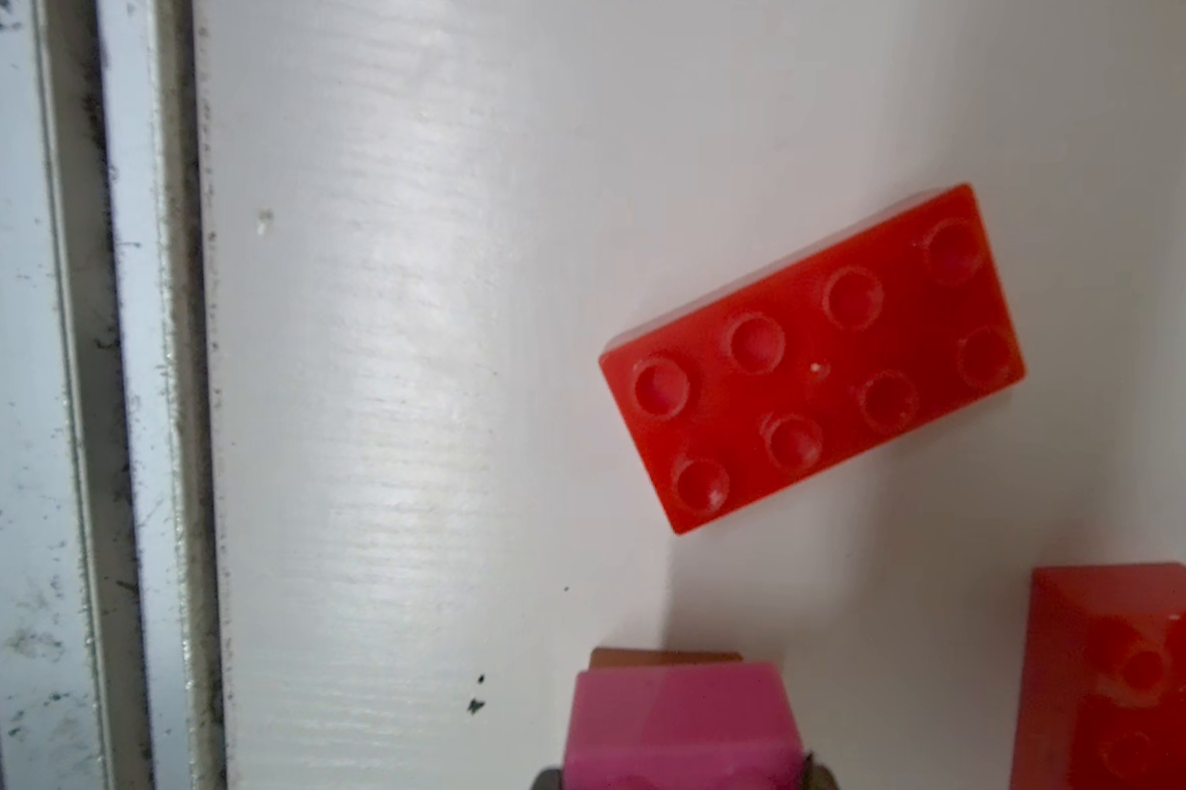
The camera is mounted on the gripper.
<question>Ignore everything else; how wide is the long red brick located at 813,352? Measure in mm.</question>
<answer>~32 mm</answer>
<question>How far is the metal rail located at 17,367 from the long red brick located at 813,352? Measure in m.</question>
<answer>~0.14 m</answer>
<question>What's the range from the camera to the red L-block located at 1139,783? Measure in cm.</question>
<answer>~13 cm</answer>
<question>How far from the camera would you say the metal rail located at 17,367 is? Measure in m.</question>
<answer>~0.12 m</answer>
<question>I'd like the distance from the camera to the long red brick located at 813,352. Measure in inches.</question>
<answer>~4 in</answer>
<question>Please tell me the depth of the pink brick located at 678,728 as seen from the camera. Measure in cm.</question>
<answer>~9 cm</answer>
